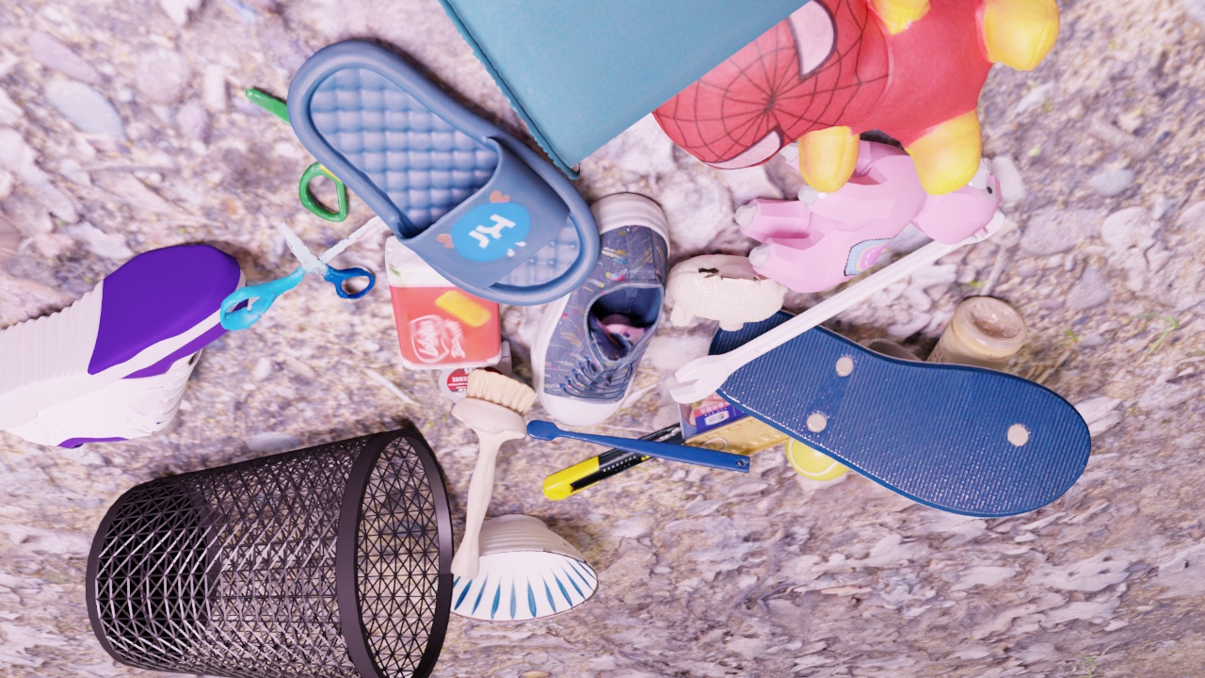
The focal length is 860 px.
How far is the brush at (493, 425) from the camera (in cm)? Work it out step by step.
Opposite edges: (518, 381), (452, 573)
Real size across the line of sight ≈ 17.3 cm
Size in the image = √((518 - 452)² + (573 - 381)²) = 203 px
Depth = focal length × real size / size in the image = 860 × 17.3 / 203 = 73.3 cm
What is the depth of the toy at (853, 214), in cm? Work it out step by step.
Opposite edges: (750, 262), (996, 177)
Real size across the line of sight ≈ 17.4 cm
Size in the image = √((996 - 750)² + (262 - 177)²) = 260 px
Depth = focal length × real size / size in the image = 860 × 17.4 / 260 = 57.6 cm
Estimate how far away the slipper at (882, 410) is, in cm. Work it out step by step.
Opposite edges: (727, 381), (1085, 468)
Real size across the line of sight ≈ 29.2 cm
Size in the image = √((1085 - 727)² + (468 - 381)²) = 368 px
Depth = focal length × real size / size in the image = 860 × 29.2 / 368 = 68.2 cm
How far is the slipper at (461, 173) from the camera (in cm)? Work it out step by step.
Opposite edges: (295, 74), (585, 279)
Real size across the line of sight ≈ 21.4 cm
Size in the image = √((585 - 295)² + (279 - 74)²) = 355 px
Depth = focal length × real size / size in the image = 860 × 21.4 / 355 = 51.8 cm
